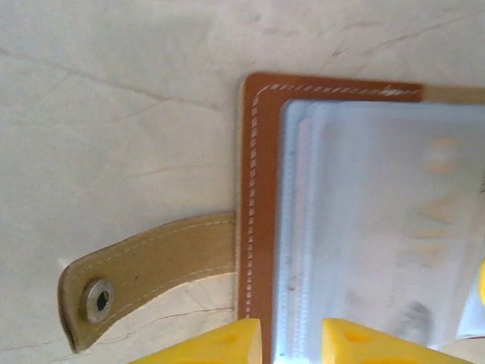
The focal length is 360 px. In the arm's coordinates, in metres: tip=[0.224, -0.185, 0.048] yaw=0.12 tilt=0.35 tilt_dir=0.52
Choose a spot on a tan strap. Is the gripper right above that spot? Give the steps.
Tan strap: at (110, 282)
Spot straight below the gripper: (260, 276)
Offset right in the image ≈ -0.041 m
Offset up in the image ≈ 0.017 m
Image right, in the arm's axes = (cos(yaw), sin(yaw)) = (cos(0.12), sin(0.12)) = (0.993, 0.120)
Image up, in the arm's axes = (-sin(yaw), cos(yaw)) = (-0.120, 0.993)
Move = offset right * image right + offset up * image up = -0.041 * (0.993, 0.120) + 0.017 * (-0.120, 0.993) = (-0.043, 0.012) m
Target = tip + move = (0.224, -0.185) + (-0.043, 0.012) = (0.181, -0.173) m
Distance to move = sqrt((-0.043)^2 + 0.012^2) = 0.045 m
Lined up (within 0.02 m)? 0.045 >= 0.02, so no
